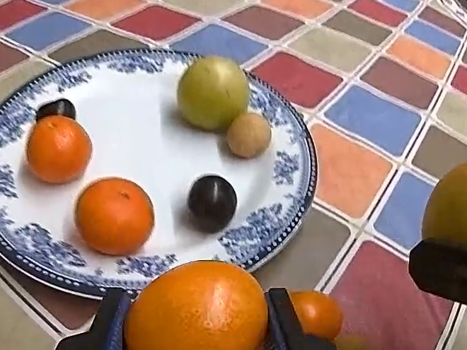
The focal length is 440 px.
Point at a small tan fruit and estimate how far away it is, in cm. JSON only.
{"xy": [248, 135], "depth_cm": 26.8}
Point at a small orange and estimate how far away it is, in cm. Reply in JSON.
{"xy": [316, 312], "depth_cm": 18.2}
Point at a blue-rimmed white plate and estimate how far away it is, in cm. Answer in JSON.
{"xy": [130, 141], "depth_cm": 28.5}
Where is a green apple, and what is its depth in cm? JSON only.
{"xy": [212, 92], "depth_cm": 27.2}
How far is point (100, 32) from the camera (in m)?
0.395
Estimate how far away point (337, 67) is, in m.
0.370
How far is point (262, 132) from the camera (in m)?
0.270
